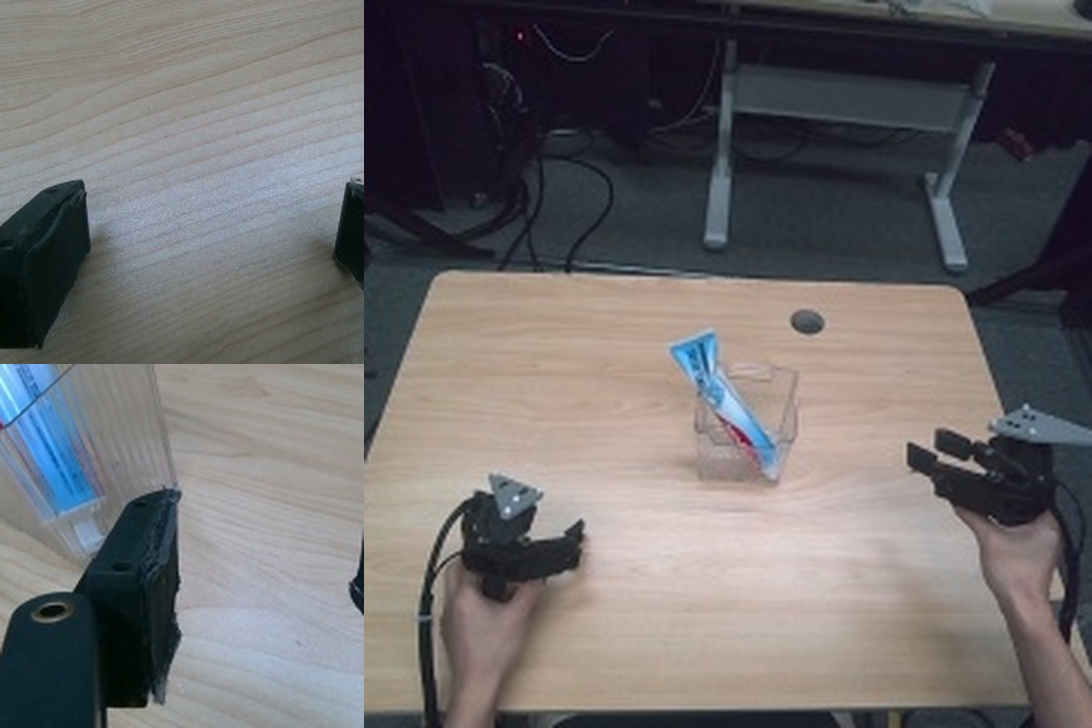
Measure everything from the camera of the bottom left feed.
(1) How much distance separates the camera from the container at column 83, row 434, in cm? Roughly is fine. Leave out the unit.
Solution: 22
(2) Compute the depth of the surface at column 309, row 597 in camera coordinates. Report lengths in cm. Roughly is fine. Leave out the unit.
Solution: 24
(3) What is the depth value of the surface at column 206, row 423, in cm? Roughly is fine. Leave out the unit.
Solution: 33
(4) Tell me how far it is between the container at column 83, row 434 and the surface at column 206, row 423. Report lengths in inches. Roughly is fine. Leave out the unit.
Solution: 5
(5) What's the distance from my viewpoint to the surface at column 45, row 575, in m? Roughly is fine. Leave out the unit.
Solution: 0.28
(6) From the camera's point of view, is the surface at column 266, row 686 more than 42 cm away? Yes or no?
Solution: no
